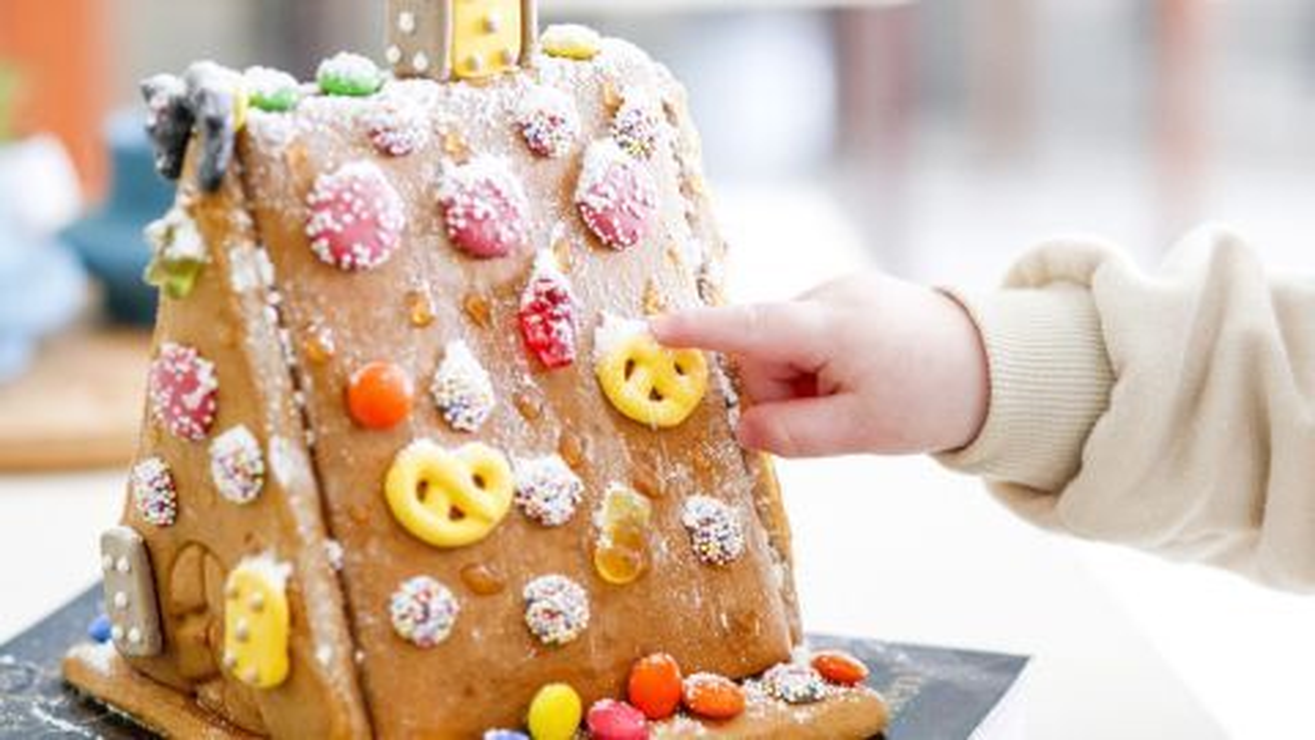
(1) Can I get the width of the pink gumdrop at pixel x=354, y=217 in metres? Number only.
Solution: 0.025
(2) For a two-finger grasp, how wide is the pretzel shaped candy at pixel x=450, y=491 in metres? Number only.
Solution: 0.029
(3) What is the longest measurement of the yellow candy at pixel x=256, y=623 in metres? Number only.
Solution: 0.030
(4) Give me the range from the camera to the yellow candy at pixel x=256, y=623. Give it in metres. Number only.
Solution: 0.717
